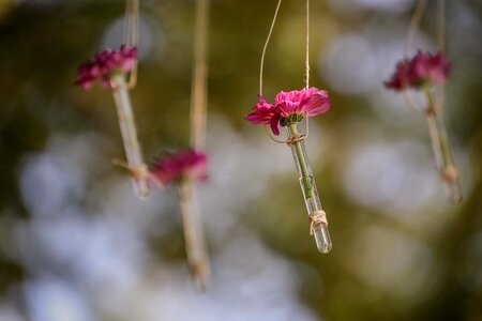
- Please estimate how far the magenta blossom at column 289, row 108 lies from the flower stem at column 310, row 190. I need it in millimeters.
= 58
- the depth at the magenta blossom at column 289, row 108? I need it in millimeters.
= 722
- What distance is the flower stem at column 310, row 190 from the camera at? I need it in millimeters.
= 719
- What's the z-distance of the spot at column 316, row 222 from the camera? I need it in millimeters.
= 704
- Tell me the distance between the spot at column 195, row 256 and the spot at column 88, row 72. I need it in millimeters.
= 179
